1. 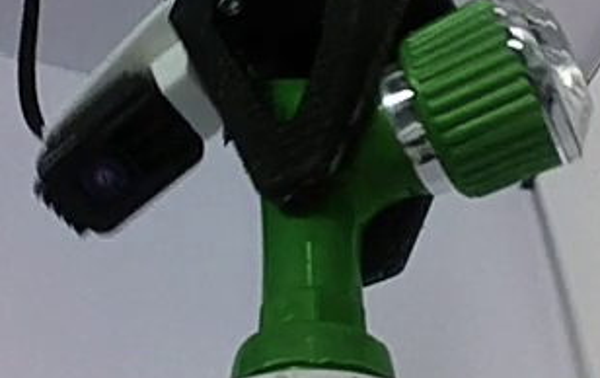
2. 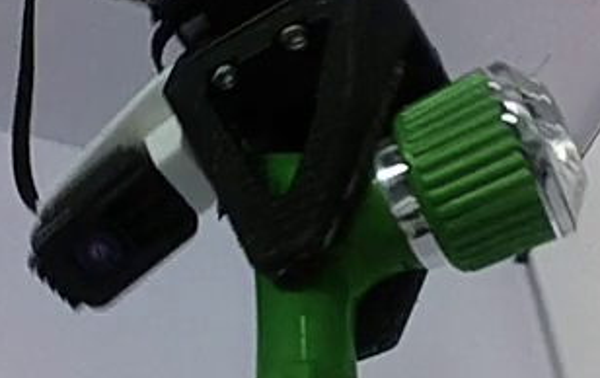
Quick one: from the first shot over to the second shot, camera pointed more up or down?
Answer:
up
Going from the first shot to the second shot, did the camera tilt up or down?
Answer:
up
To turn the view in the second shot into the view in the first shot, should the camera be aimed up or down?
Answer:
down
